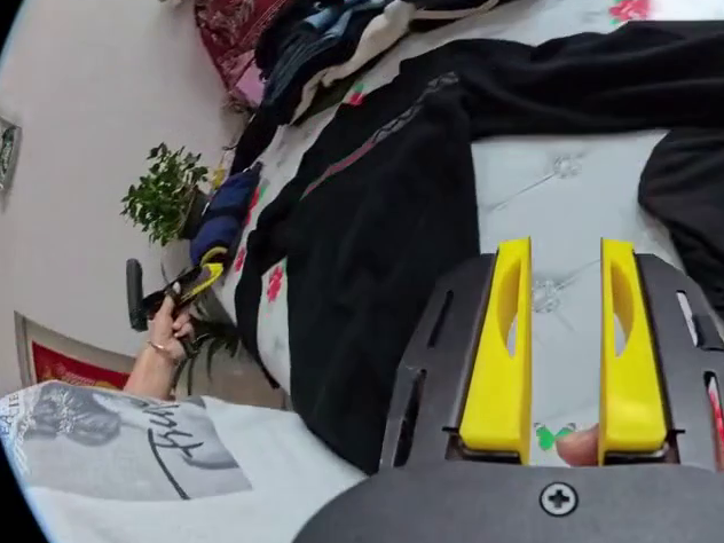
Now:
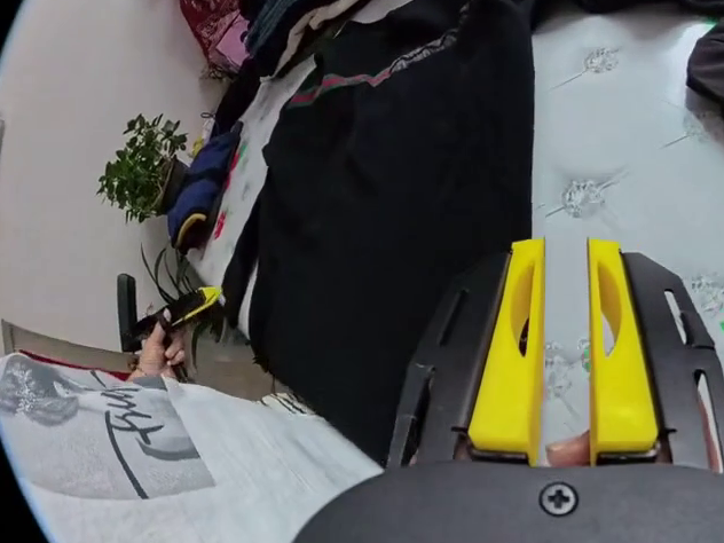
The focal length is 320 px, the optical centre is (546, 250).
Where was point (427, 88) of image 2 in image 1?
[421, 178]
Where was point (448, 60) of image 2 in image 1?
[439, 151]
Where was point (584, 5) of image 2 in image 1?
[557, 105]
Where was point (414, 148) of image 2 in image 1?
[408, 236]
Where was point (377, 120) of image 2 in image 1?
[379, 202]
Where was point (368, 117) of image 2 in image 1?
[371, 197]
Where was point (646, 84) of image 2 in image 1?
[603, 193]
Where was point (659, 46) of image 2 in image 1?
[619, 152]
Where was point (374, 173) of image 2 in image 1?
[375, 253]
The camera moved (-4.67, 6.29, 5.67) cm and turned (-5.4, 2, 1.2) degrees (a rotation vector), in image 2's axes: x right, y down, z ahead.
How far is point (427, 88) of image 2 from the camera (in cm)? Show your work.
Same point in image 1: (421, 178)
Lens distortion: too large to triangulate
Depth ≈ 35.2 cm
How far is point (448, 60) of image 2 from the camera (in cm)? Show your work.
Same point in image 1: (439, 151)
Lens distortion: too large to triangulate
Depth ≈ 35.2 cm
